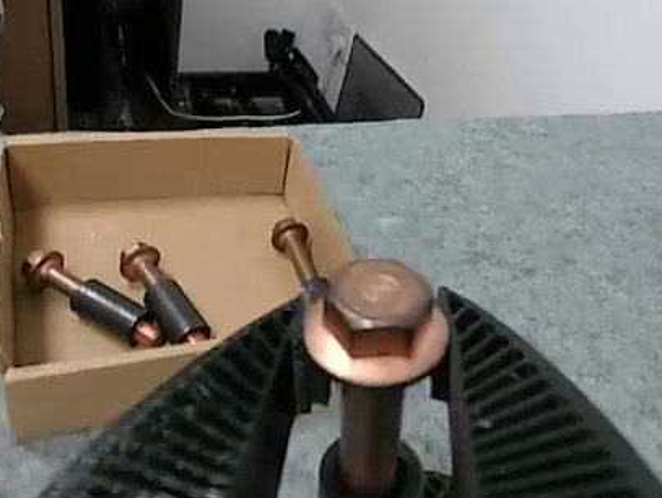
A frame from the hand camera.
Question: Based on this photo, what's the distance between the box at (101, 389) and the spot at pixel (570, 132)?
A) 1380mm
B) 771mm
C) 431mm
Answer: C)

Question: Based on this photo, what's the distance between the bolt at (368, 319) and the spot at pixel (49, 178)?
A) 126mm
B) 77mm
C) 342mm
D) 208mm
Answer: C)

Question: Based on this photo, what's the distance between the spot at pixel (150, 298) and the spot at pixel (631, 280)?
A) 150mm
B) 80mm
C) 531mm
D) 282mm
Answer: D)

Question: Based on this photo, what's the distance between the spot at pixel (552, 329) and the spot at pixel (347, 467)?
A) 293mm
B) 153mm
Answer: A)

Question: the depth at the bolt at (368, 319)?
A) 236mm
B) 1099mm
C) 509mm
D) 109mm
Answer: D)

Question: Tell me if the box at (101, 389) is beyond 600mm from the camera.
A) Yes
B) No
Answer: B)

